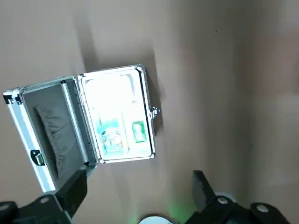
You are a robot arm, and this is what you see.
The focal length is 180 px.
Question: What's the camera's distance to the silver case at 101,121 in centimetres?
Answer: about 50.7cm

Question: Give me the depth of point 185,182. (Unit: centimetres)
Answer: about 67.7cm

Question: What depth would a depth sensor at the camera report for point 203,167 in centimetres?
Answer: about 65.5cm

